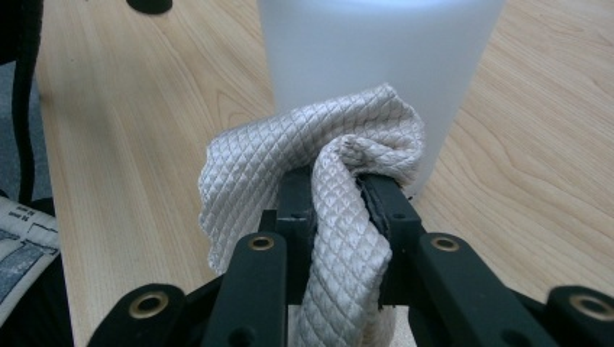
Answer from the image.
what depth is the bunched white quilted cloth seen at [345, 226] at 7.4 centimeters
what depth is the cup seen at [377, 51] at 9.9 centimeters
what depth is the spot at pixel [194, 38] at 29.7 centimeters
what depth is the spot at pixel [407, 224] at 7.5 centimeters
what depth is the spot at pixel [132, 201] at 19.5 centimeters
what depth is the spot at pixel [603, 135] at 19.8 centimeters
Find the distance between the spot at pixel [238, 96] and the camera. 24.5 centimeters
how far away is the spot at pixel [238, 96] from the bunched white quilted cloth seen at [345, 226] 19.5 centimeters
